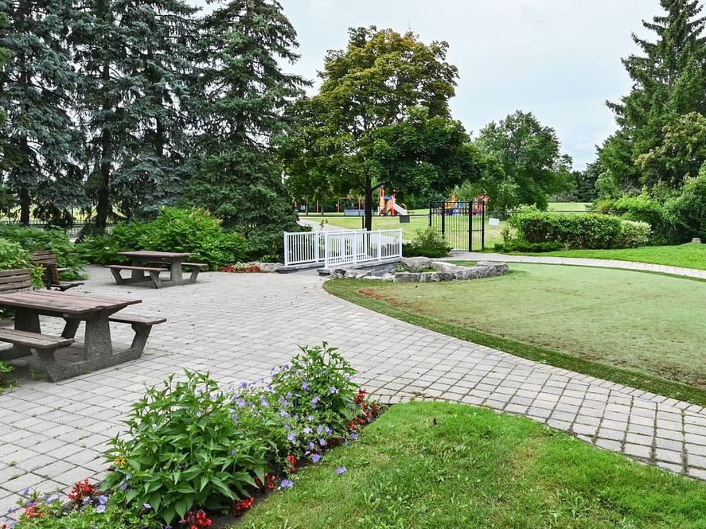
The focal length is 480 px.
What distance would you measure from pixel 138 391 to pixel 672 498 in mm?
3919

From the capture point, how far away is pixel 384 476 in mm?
2717

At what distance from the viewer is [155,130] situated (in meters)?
17.5

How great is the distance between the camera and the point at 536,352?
5240 mm

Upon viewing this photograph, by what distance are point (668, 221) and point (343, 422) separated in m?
21.4

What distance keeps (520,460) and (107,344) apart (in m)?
4.10

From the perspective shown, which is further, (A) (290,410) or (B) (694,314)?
(B) (694,314)

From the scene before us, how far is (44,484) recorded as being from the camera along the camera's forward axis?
285 cm

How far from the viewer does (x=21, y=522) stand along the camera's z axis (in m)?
2.32

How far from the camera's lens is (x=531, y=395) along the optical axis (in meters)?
4.05

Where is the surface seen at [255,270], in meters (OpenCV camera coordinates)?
(-2.51, 0.09, 13.09)

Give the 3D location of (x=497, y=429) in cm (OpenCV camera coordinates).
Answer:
(98, 109, 326)

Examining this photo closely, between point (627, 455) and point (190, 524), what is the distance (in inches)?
101

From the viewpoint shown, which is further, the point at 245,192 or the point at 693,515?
the point at 245,192

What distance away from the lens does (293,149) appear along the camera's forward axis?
16681 mm

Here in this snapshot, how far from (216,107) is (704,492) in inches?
638

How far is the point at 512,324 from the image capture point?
262 inches

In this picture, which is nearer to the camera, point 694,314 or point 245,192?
point 694,314

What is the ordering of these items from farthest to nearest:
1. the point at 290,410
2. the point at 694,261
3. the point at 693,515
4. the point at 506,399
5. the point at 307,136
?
the point at 307,136, the point at 694,261, the point at 506,399, the point at 290,410, the point at 693,515

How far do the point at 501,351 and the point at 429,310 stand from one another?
240 centimetres

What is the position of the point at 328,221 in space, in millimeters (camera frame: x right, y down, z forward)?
(-1329, -2667, 28886)

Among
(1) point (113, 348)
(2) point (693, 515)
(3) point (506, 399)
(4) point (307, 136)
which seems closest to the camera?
(2) point (693, 515)

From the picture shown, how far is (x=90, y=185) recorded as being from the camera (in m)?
16.6
